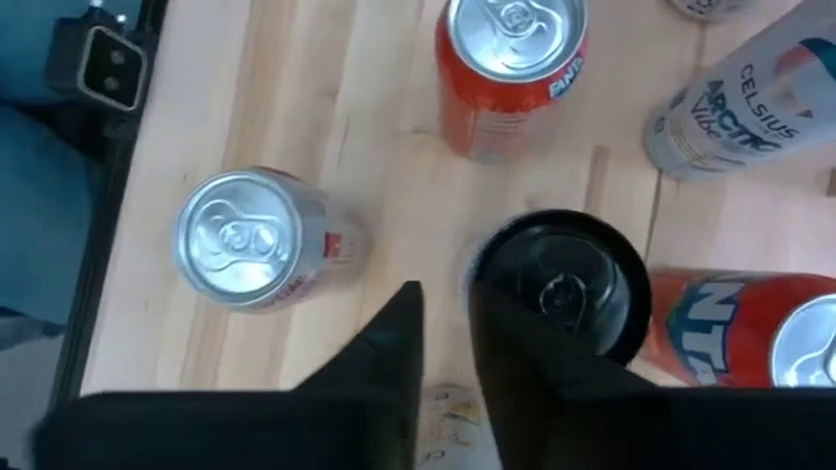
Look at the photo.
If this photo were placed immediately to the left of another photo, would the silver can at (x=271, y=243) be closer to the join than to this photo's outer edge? no
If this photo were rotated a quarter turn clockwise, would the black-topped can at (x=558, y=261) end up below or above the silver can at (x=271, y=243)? below
